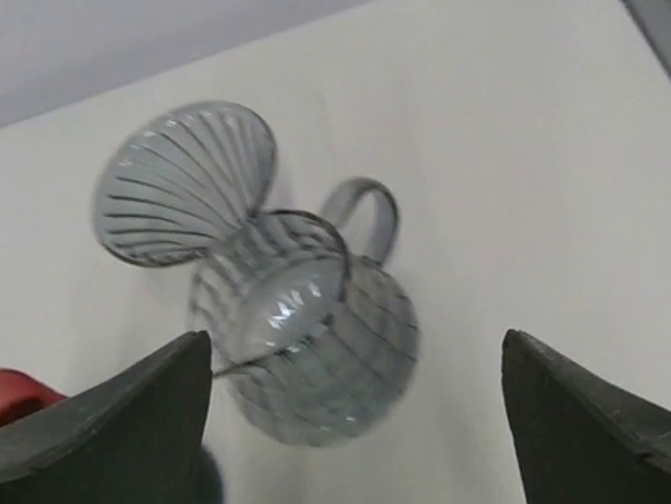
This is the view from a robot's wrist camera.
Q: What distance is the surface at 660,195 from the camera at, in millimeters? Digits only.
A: 350
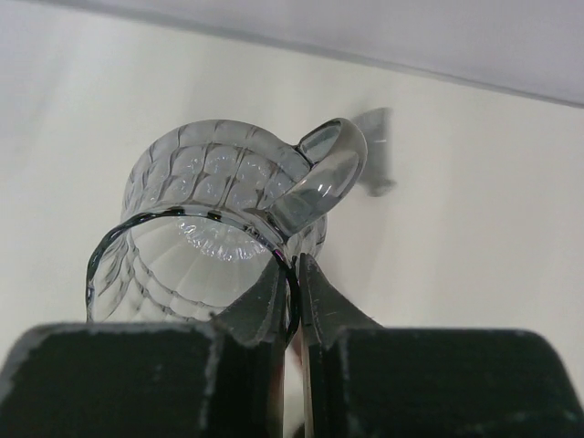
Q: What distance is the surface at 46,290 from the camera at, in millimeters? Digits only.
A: 437
